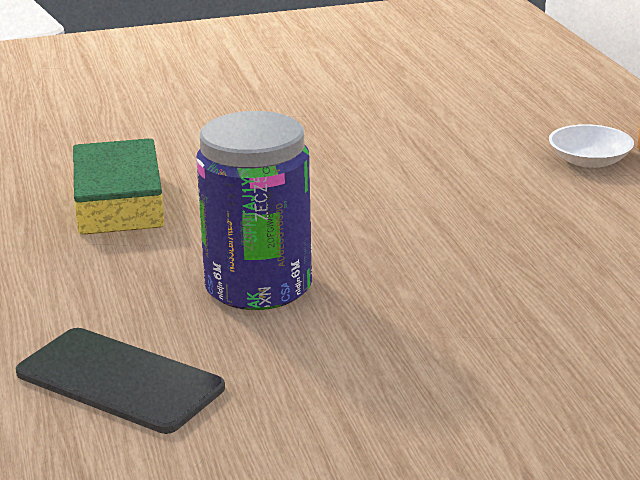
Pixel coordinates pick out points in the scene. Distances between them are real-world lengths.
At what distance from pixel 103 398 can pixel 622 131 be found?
647mm

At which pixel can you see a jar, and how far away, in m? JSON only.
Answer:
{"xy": [255, 209], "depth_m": 0.968}

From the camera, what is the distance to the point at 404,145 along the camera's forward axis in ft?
4.233

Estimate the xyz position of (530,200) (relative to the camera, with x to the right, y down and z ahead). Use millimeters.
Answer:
(188, -35, 1177)

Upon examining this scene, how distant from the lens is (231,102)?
55.07 inches

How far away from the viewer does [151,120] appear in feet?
4.456

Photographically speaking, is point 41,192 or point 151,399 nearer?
point 151,399

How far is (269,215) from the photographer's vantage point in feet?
3.191

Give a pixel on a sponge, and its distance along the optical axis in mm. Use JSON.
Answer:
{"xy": [117, 186], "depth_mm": 1130}

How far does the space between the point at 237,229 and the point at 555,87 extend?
1.859ft

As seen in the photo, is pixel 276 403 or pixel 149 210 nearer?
pixel 276 403

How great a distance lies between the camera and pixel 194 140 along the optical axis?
1310 mm

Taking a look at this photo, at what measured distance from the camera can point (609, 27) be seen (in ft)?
5.310

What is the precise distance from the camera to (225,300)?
1.012 m

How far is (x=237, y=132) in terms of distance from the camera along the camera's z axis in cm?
98.0

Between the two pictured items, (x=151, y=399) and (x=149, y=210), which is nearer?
(x=151, y=399)

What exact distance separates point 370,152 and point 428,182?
8.7cm

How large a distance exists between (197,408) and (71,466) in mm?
94

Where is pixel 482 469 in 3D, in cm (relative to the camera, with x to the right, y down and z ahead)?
(10.3, 14.5, 83.5)
